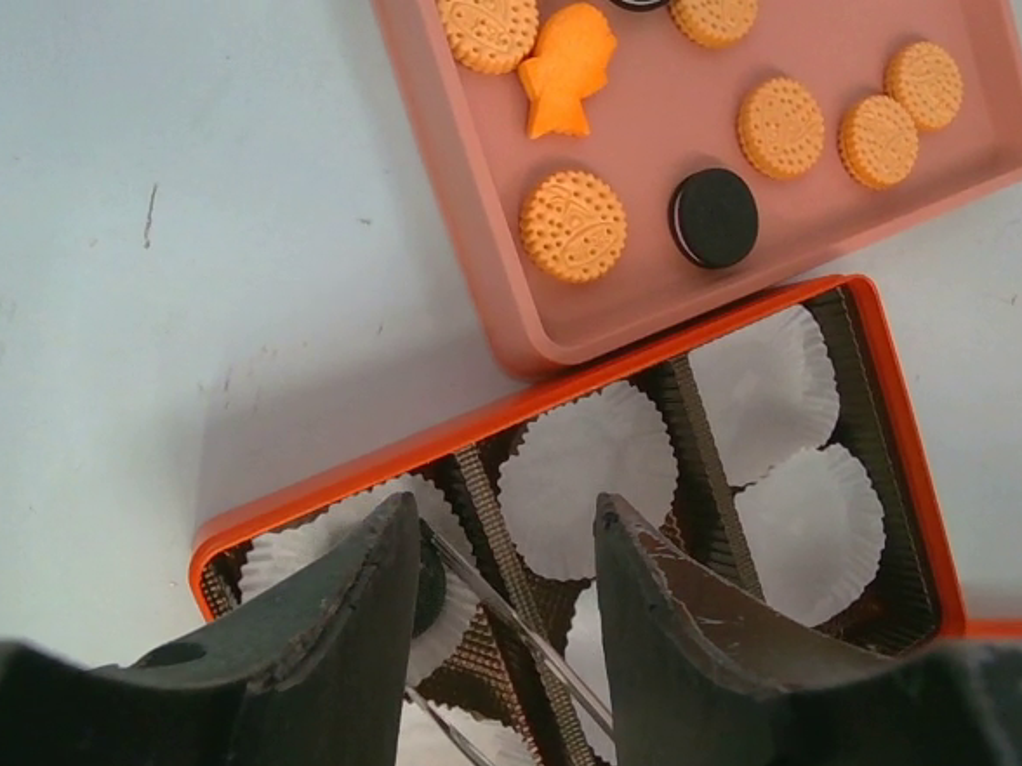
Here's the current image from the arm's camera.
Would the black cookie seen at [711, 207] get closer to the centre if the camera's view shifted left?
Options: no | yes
no
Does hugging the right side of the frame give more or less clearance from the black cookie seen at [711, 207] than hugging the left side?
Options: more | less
less
